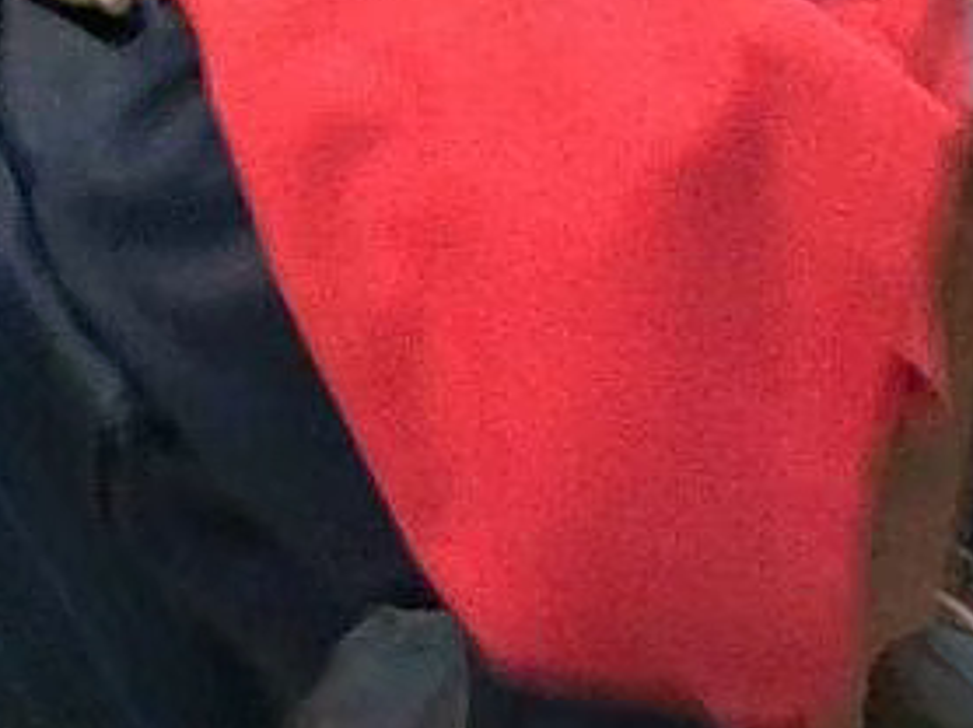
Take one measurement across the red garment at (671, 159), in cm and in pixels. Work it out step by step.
True size ≈ 16.7 cm
Edge pixels: (291, 310), (968, 42)
Apparent size = sqrt((968 - 291)^2 + (310 - 42)^2) = 728 px
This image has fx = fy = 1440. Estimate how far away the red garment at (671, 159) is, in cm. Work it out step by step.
Distance = focal length * true size / apparent size = 1440 * 16.7 / 728 = 33.0 cm
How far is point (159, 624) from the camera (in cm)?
39.4
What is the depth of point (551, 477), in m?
0.309
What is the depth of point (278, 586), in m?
0.361
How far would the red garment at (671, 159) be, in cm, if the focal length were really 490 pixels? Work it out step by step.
Distance = focal length * true size / apparent size = 490 * 16.7 / 728 = 11.2 cm
